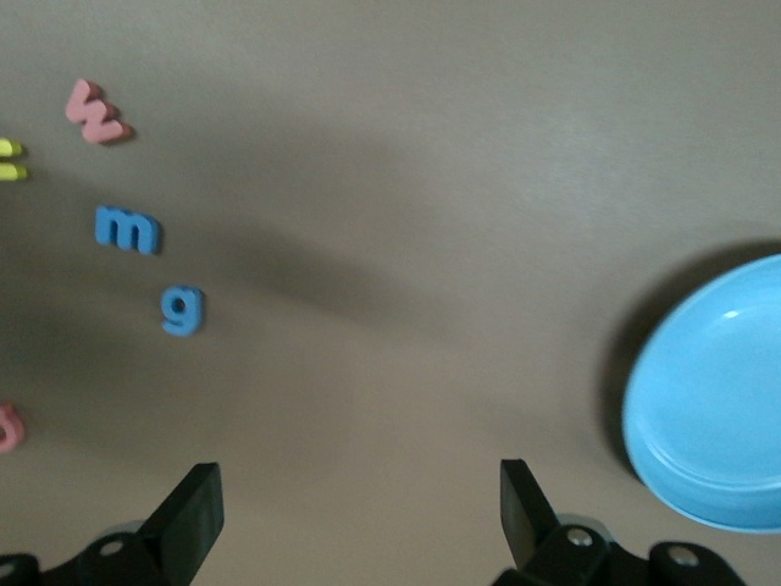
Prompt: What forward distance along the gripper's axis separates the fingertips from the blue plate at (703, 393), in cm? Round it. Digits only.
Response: 15

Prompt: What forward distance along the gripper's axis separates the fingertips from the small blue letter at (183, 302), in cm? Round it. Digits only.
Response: 16

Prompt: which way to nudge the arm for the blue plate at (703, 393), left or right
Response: right

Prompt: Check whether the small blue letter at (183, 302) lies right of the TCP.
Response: nope

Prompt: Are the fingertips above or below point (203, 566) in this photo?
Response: above

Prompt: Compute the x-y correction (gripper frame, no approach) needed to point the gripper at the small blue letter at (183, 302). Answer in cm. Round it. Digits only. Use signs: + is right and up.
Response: -13, 4

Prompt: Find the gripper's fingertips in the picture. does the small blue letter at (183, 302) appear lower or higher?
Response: higher

